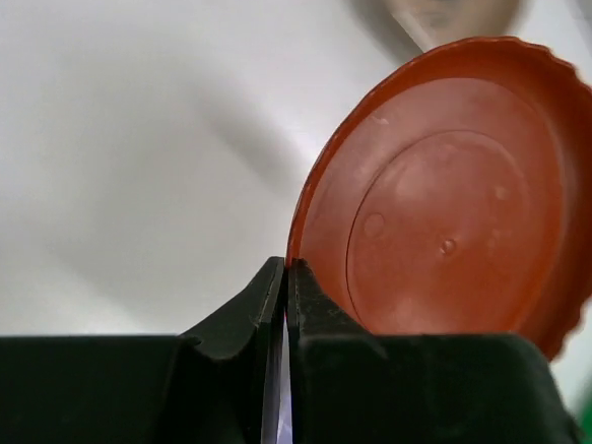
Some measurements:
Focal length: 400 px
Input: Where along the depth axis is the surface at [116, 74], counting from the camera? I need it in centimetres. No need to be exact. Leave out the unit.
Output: 27
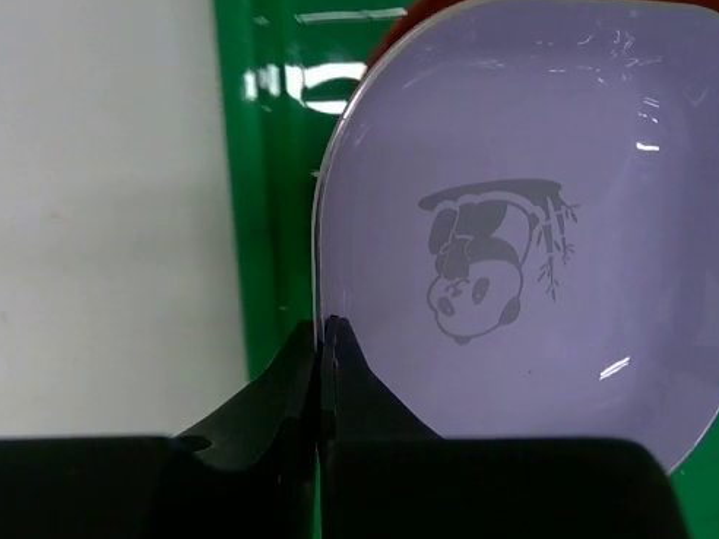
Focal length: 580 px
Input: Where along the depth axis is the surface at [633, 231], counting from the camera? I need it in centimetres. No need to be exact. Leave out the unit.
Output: 19
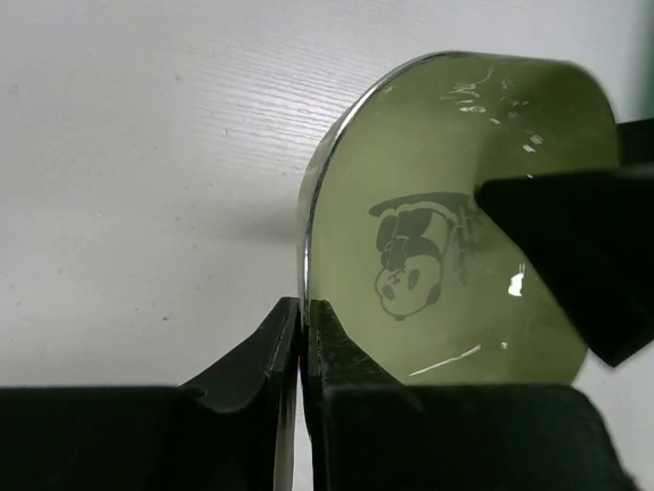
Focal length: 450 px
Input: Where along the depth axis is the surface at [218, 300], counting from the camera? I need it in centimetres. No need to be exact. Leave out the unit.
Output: 28
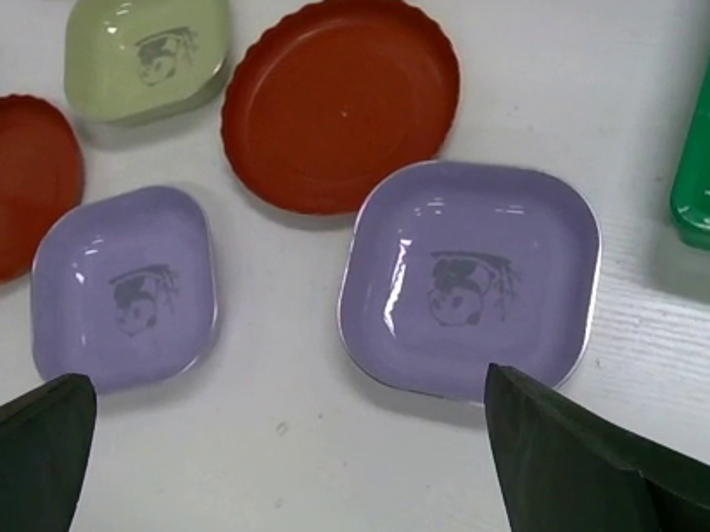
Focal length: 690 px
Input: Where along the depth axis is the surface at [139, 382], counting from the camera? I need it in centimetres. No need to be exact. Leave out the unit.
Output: 46
